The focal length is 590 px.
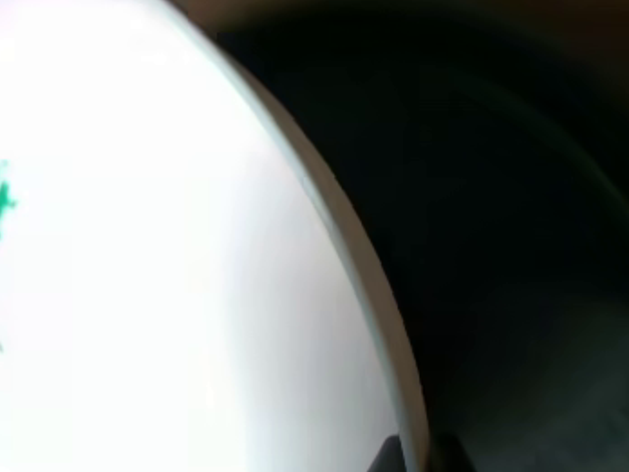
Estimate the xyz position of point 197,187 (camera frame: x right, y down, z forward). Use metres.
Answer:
(-0.022, -0.009, 0.122)

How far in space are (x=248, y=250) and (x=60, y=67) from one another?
6.2 cm

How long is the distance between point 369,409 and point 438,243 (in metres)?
0.113

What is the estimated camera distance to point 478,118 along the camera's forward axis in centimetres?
20.1

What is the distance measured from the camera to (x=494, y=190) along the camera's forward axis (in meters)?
0.193

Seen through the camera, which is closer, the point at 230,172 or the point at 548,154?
the point at 230,172

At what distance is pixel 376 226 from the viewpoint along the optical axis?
0.224m

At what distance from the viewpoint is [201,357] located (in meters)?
0.121

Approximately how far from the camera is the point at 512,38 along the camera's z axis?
0.199 meters

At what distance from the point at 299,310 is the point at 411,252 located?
0.110 meters

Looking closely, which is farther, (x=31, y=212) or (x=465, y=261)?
(x=465, y=261)

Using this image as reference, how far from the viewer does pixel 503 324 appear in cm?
18.7

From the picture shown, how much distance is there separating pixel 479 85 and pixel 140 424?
0.498 ft

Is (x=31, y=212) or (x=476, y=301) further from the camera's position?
(x=476, y=301)

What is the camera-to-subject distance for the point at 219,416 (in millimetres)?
118

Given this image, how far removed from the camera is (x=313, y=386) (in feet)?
0.353

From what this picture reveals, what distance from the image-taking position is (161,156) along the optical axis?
126 mm

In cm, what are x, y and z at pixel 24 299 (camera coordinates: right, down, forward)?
(-6.7, 1.5, 14.9)

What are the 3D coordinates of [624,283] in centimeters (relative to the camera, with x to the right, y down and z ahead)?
(9.3, 1.4, 16.4)

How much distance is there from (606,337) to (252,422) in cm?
11.3

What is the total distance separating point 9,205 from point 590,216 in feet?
0.516
